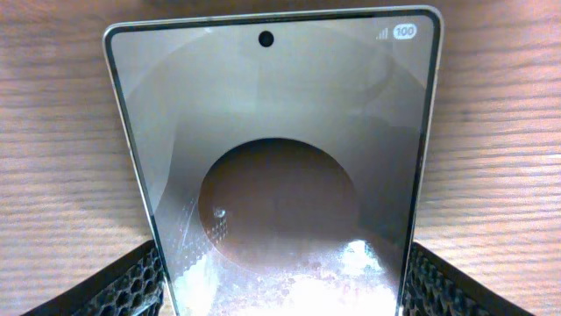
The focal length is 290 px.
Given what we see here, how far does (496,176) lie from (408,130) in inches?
1.62

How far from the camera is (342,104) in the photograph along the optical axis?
77 mm

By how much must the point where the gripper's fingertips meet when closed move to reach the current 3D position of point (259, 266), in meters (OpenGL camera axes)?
(-0.007, -0.003, -0.003)

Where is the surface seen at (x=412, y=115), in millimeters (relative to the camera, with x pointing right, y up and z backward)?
(38, 13, -84)

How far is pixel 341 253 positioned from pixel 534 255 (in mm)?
80

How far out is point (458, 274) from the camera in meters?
0.071

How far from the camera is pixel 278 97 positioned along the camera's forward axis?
0.077 meters

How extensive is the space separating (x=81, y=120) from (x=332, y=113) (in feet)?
0.246

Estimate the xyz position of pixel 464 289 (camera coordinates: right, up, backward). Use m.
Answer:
(0.042, -0.030, -0.065)

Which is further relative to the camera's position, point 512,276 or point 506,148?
point 512,276

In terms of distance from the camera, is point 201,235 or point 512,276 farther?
point 512,276

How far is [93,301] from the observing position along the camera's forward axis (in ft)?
0.207

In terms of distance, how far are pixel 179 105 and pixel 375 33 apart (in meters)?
0.055

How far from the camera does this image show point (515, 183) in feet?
0.323

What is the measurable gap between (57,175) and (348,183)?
0.093 metres

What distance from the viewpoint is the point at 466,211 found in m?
0.102

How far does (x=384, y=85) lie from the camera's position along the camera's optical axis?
0.252 feet

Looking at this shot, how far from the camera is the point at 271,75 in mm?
75

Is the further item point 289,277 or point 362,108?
point 289,277

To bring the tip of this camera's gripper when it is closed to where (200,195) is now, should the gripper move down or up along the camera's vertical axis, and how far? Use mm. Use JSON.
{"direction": "up", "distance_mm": 23}

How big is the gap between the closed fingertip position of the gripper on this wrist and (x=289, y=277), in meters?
0.009

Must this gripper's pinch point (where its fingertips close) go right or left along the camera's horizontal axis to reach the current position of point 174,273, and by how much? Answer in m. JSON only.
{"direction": "left", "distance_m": 0.036}

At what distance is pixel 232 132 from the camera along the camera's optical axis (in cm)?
8.0

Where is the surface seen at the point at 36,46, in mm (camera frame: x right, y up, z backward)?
(-68, 31, -77)

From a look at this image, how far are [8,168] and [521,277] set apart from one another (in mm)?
191
